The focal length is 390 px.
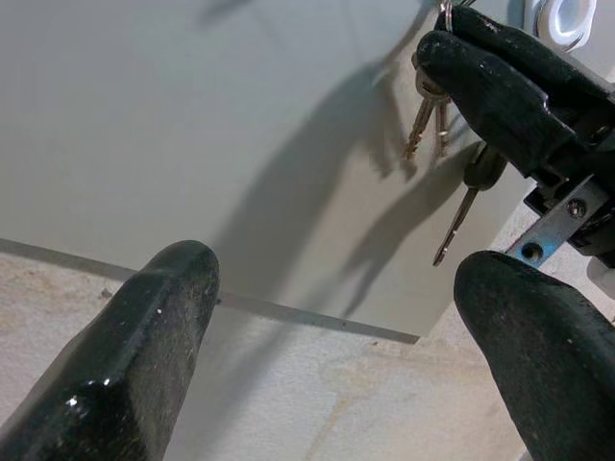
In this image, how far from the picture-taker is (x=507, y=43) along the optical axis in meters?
0.131

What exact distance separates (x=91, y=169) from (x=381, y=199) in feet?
0.438

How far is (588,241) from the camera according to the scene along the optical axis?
0.137 metres

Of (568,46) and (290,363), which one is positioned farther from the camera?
(290,363)

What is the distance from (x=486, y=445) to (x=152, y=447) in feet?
1.412

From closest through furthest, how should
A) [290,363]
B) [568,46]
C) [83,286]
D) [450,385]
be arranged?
[83,286] → [568,46] → [290,363] → [450,385]

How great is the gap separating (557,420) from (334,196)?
0.141 m

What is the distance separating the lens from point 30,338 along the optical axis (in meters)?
0.176

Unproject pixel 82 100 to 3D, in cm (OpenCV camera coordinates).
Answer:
(-8.1, -4.7, 13.8)

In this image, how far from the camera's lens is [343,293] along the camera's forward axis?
9.00 inches

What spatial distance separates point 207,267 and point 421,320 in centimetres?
20.8

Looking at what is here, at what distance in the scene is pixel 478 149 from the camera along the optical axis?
20.9 cm

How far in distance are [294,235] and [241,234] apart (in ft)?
0.089

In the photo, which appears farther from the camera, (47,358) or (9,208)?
(47,358)

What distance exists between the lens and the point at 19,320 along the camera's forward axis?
0.170 metres

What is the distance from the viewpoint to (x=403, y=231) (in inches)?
8.70

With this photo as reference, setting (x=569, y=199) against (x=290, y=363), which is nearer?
(x=569, y=199)

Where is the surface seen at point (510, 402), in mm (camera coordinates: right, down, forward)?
(41, 35, 81)

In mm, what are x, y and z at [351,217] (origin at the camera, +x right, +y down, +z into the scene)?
(21, -8, 204)

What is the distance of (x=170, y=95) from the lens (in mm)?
147

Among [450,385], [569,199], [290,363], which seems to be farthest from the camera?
[450,385]

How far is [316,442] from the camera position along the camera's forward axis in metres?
0.292
